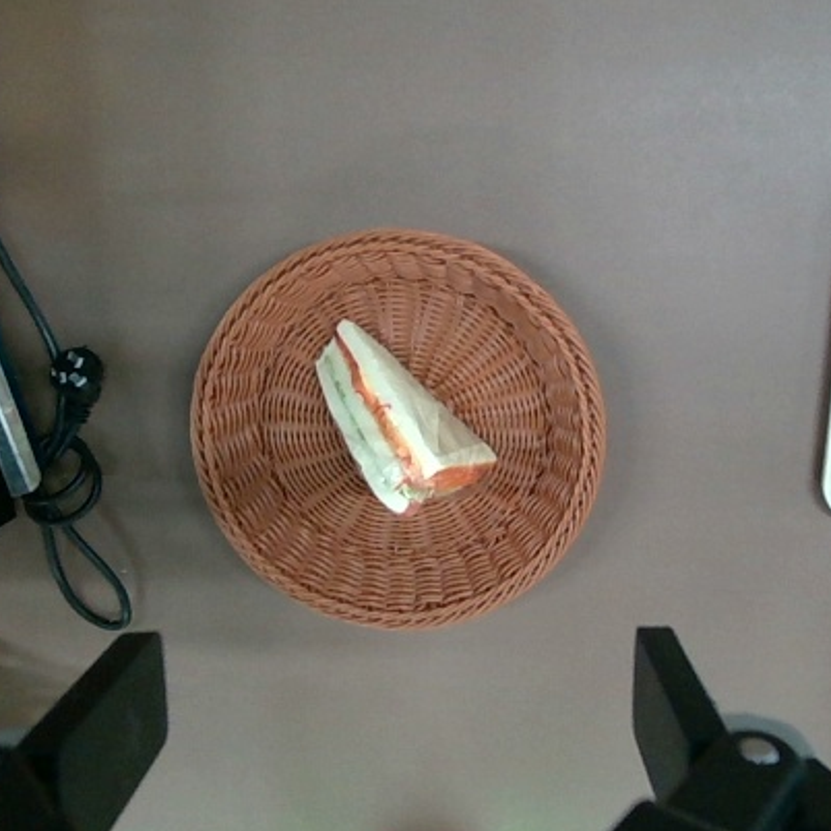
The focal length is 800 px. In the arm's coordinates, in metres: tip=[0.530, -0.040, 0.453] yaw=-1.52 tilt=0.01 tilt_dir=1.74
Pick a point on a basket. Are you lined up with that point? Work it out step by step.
Basket: pixel (472, 327)
Where the gripper would land: (490, 342)
Gap right in the picture ~ -0.013 m
Gap up in the picture ~ 0.011 m
Picture right, in the arm's axes = (cos(yaw), sin(yaw)) = (cos(-1.52), sin(-1.52)) = (0.051, -0.999)
Picture up, in the arm's axes = (-sin(yaw), cos(yaw)) = (0.999, 0.051)
Move = gap right * picture right + gap up * picture up = -0.013 * (0.051, -0.999) + 0.011 * (0.999, 0.051) = (0.010, 0.014) m
New position = tip + move = (0.530, -0.040) + (0.010, 0.014) = (0.540, -0.026) m
Length of the move = sqrt(0.010**2 + 0.014**2) = 0.017 m
Lined up (within 0.02 m)? 0.017 < 0.02, so yes
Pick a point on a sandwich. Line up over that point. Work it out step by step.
Sandwich: pixel (412, 447)
Where the gripper would land: (490, 342)
Gap right in the picture ~ -0.049 m
Gap up in the picture ~ -0.054 m
Picture right, in the arm's axes = (cos(yaw), sin(yaw)) = (cos(-1.52), sin(-1.52)) = (0.051, -0.999)
Picture up, in the arm's axes = (-sin(yaw), cos(yaw)) = (0.999, 0.051)
Move = gap right * picture right + gap up * picture up = -0.049 * (0.051, -0.999) + (-0.054) * (0.999, 0.051) = (-0.056, 0.046) m
New position = tip + move = (0.530, -0.040) + (-0.056, 0.046) = (0.474, 0.006) m
Length of the move = sqrt((-0.056)**2 + 0.046**2) = 0.072 m
Lined up already (within 0.02 m)? 0.072 >= 0.02, so no
